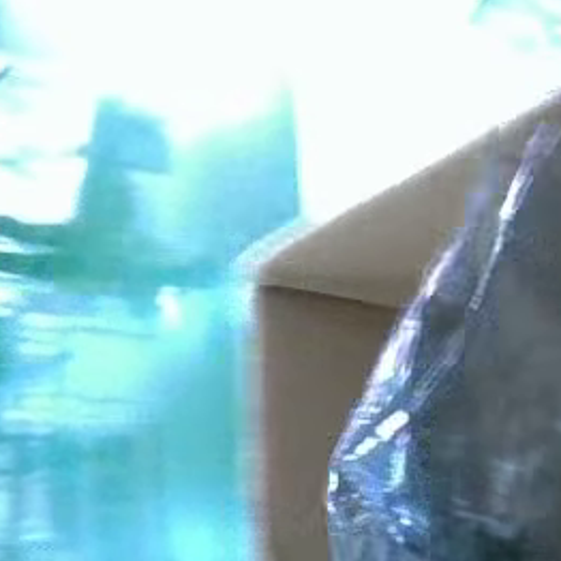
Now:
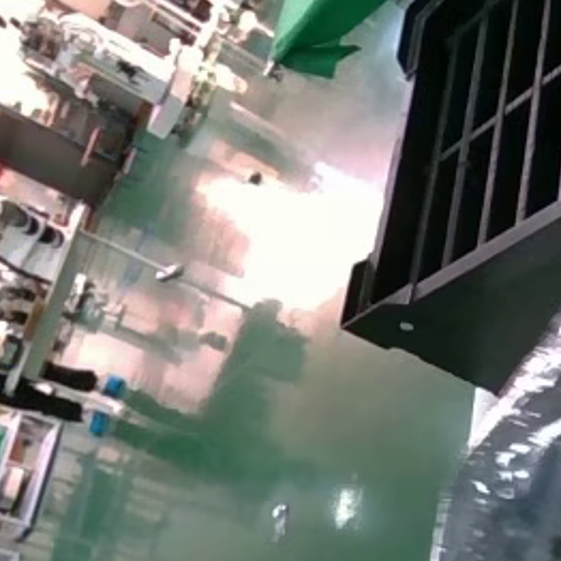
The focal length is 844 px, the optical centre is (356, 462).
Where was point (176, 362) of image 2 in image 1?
[34, 180]
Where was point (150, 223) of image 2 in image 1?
out of view
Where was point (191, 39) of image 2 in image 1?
out of view
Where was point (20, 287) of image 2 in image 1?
out of view
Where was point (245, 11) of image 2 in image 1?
out of view
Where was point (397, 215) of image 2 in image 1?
out of view
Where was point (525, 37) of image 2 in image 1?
out of view
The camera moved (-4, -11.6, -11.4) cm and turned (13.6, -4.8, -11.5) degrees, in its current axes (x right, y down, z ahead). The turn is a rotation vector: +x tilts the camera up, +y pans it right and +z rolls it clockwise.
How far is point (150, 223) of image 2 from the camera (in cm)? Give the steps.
In image 1: out of view, so can't triangulate
Depth by eye ≈ 609.8 cm
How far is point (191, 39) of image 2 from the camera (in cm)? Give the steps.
In image 1: out of view, so can't triangulate
Depth by eye ≈ 611.4 cm
